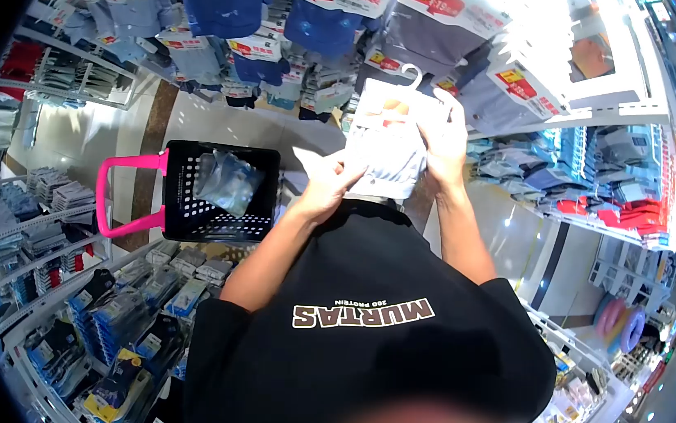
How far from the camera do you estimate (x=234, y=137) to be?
150.7cm

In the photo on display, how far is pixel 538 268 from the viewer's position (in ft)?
6.75

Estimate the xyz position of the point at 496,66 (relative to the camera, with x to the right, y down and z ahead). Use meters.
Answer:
(0.210, -0.200, 0.247)

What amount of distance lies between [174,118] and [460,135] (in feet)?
6.18

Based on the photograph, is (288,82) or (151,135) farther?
(151,135)

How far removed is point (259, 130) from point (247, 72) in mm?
1046

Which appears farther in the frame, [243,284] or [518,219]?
[518,219]

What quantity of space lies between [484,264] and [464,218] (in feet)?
0.32

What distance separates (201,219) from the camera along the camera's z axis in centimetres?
117.2

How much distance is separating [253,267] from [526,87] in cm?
48.4

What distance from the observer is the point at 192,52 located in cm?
43.0

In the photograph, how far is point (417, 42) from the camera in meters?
0.26

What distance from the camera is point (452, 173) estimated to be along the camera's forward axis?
0.32 m

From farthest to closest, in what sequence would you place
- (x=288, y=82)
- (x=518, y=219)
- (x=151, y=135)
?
(x=518, y=219) > (x=151, y=135) > (x=288, y=82)

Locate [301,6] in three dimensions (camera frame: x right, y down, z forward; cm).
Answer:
(-5.3, -27.1, 24.8)

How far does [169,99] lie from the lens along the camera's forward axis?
142.4 centimetres

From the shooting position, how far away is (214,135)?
4.962 feet

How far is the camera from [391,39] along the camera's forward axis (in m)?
0.27

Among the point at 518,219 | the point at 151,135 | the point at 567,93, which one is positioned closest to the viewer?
the point at 567,93

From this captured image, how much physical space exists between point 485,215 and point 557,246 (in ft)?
5.05

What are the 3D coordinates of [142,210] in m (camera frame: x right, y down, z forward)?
(-1.561, -0.017, 1.548)

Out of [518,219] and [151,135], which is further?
[518,219]

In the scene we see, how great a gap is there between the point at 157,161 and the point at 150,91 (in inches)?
51.64
